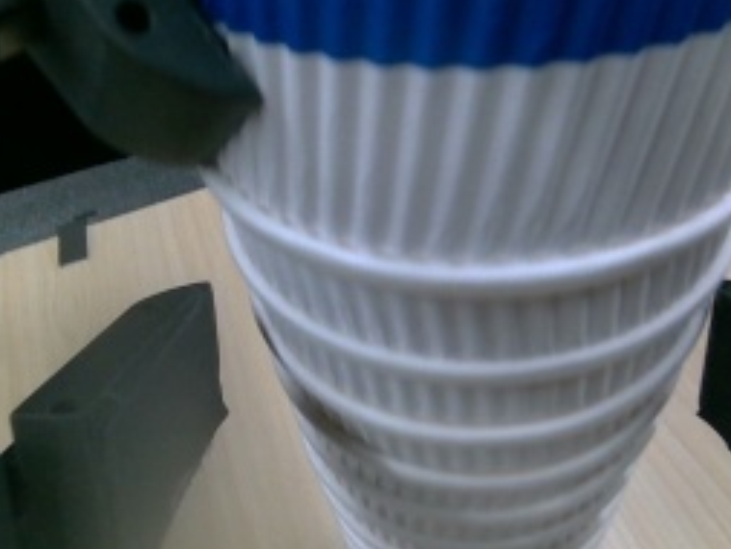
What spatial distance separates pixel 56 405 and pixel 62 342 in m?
0.399

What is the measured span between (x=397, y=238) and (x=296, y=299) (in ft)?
0.067

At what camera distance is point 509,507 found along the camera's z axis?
0.334ft

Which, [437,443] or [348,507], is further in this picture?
[348,507]

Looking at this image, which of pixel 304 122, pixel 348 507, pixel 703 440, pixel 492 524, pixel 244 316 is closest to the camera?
pixel 304 122

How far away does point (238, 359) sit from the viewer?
1.298 ft

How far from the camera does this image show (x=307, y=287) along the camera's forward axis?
0.074 metres

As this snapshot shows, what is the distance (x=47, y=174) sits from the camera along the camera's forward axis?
1.364 m

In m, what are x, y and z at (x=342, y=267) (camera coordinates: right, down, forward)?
(-0.002, -0.001, 0.066)

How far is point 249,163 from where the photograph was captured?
66 mm

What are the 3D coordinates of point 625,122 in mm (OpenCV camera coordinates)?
(22, -13, 53)

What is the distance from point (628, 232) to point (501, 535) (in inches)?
2.79

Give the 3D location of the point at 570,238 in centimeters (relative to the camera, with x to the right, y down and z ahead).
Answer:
(2.0, -0.4, 6.0)

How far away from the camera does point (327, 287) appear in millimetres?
71

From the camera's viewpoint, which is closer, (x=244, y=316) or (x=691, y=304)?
(x=691, y=304)

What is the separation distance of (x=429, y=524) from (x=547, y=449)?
0.106 ft

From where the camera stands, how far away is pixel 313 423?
0.104 meters

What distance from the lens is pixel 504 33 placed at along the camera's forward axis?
4.6cm

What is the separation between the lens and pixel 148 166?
163.6 centimetres

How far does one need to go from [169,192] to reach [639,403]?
157.8cm

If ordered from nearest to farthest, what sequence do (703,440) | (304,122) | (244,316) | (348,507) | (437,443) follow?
(304,122) < (437,443) < (348,507) < (703,440) < (244,316)

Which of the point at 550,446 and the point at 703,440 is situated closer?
the point at 550,446

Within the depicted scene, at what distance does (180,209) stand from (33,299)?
0.121 m
